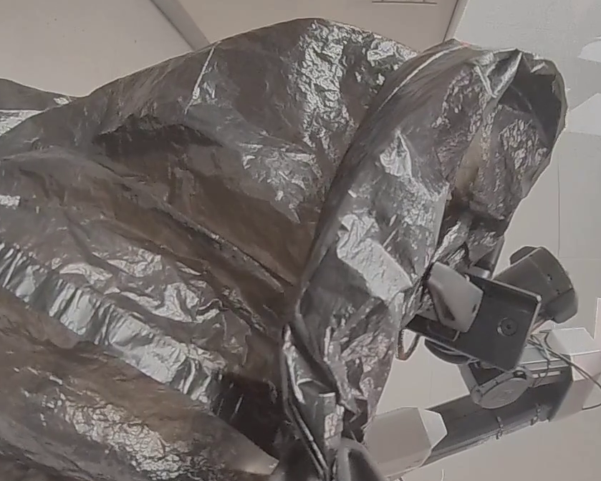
### At what distance from the camera does the spot at pixel column 417, row 387 appear? Use millimetres.
Around 1038mm.

### Depth estimate for the spot at pixel column 261, row 9, please. Use millimetres.
Approximately 838mm.

### How much distance separates the camera from the spot at pixel column 579, row 40? Use millimetres.
Looks like 1008mm.

